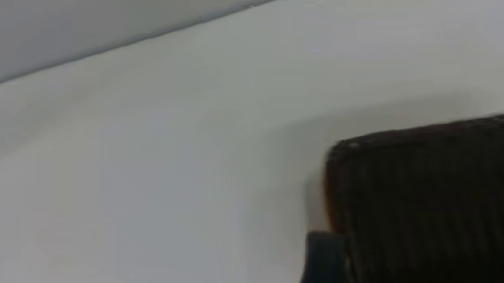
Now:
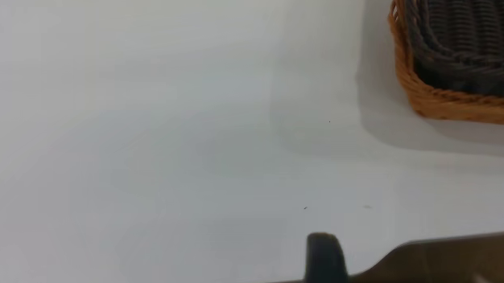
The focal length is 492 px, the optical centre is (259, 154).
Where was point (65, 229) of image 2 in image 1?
out of view
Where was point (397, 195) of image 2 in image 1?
out of view
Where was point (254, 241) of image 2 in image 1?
out of view
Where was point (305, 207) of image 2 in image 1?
out of view
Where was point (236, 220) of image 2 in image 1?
out of view
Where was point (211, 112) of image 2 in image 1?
out of view
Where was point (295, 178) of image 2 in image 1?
out of view
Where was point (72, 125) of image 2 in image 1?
out of view
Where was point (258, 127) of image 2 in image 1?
out of view
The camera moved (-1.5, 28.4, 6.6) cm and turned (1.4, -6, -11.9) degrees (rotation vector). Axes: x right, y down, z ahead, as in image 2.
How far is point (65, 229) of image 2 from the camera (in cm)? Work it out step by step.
Same point in image 1: out of view, so can't triangulate
Depth ≈ 46.6 cm
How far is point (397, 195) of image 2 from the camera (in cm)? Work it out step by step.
Same point in image 1: out of view, so can't triangulate
Depth ≈ 48.1 cm
